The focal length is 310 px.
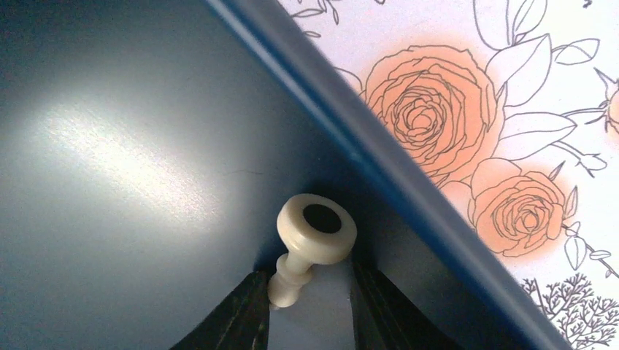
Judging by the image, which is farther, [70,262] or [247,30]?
[70,262]

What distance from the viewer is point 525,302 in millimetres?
100

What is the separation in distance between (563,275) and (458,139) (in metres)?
0.058

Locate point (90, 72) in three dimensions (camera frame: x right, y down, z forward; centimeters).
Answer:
(-5.6, -2.7, 7.8)

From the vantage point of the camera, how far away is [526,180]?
87 mm

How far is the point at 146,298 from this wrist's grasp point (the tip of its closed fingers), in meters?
0.055

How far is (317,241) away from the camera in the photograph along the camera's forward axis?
0.074 m

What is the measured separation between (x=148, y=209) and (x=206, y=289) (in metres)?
0.031

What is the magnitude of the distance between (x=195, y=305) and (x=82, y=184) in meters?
0.049

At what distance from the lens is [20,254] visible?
0.095 meters

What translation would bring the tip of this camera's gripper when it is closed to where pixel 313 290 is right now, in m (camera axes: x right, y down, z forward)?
(-0.001, 0.001, 0.000)

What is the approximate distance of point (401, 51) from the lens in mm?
76

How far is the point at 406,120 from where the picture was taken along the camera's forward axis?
0.268 ft

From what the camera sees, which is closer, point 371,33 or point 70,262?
point 371,33

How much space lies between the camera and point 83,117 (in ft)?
0.268

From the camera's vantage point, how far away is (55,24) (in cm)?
7.5

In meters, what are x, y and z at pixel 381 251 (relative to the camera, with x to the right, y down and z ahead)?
(0.021, 0.022, 0.094)

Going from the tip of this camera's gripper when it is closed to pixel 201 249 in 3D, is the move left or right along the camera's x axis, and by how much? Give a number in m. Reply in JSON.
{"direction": "left", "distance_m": 0.035}

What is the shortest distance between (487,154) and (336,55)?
0.049 m

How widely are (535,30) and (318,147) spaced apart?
0.195 ft

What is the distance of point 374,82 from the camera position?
3.10 inches

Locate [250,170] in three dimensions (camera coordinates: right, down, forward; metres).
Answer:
(-0.016, -0.002, 0.085)

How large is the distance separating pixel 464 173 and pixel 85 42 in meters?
0.104
